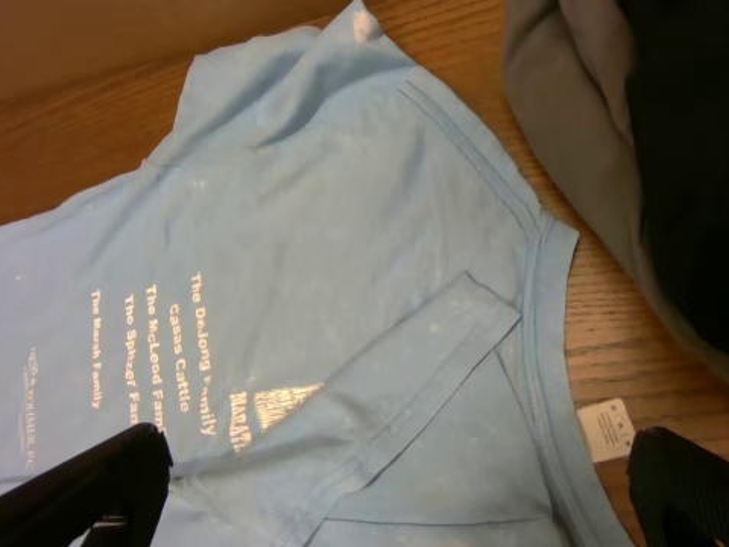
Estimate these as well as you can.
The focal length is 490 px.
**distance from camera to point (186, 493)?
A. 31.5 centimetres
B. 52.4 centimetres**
A.

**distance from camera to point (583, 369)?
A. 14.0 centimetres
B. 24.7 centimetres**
B.

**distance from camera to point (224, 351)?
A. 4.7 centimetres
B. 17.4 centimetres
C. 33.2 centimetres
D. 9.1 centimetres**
C.

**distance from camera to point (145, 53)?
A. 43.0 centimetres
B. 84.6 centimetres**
A.

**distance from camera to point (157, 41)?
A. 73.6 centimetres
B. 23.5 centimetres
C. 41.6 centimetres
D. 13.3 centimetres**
C.

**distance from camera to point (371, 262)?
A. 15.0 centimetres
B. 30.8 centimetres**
B.

